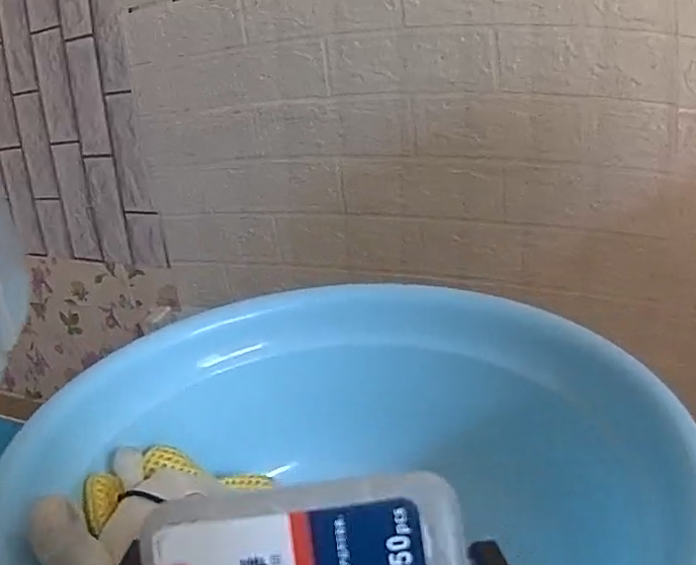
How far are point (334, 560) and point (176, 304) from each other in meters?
0.909

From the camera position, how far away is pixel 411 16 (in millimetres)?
643

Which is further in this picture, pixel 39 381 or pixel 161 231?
pixel 39 381

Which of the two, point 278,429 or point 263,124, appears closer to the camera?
point 278,429

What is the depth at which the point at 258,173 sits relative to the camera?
801 mm

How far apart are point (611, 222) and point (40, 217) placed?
89.7 centimetres

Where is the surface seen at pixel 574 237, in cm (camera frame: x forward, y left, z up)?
(67.3, -25.5, 5.8)

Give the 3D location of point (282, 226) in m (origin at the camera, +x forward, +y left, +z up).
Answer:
(0.822, 0.086, 0.075)

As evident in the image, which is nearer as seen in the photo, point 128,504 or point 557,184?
point 128,504

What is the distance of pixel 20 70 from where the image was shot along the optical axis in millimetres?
875

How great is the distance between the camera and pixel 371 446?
1.002 feet

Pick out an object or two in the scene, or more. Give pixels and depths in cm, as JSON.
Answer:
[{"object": "plush toy", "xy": [109, 518], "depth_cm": 20.9}, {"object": "basin", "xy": [524, 416], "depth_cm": 26.6}]

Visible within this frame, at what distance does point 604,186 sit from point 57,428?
0.595 metres

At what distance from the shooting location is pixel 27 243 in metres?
1.042

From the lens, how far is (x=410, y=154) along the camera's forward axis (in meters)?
0.713

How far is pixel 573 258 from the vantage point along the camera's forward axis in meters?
0.683

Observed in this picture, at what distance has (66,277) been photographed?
1.039 metres

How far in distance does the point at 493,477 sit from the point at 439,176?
48.8 centimetres
